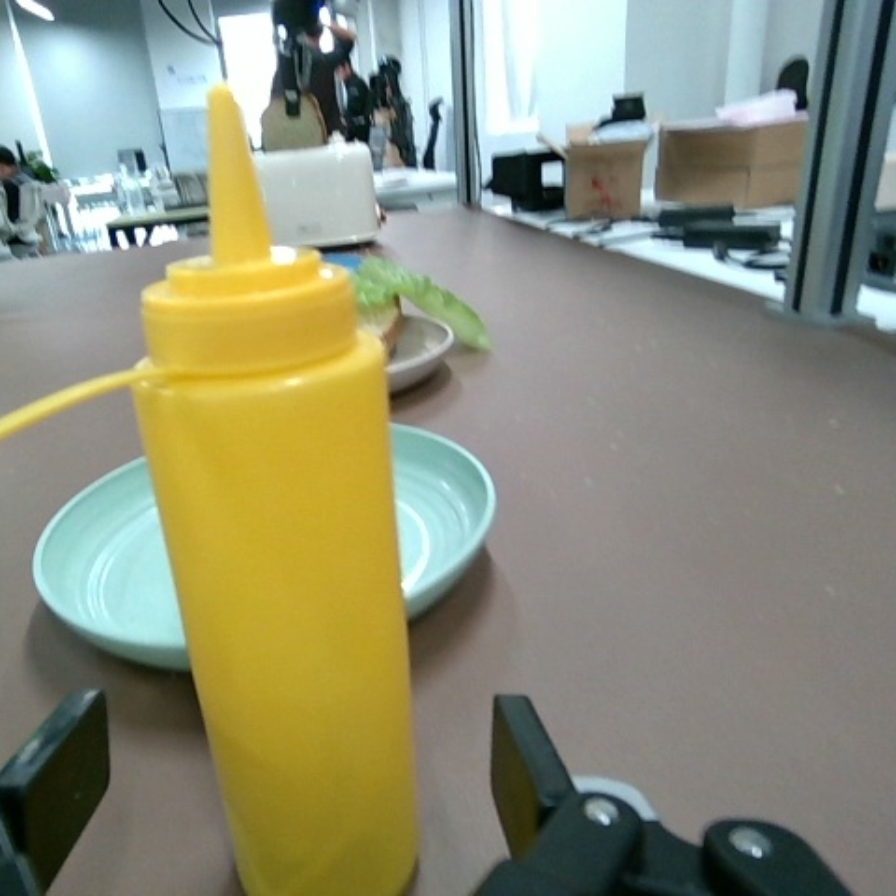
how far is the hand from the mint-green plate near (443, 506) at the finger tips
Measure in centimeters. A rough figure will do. 18 centimeters
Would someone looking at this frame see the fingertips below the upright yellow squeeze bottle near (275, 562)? yes
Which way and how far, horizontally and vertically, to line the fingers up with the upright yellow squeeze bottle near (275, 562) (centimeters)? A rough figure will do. left by 0 centimeters, then up by 4 centimeters
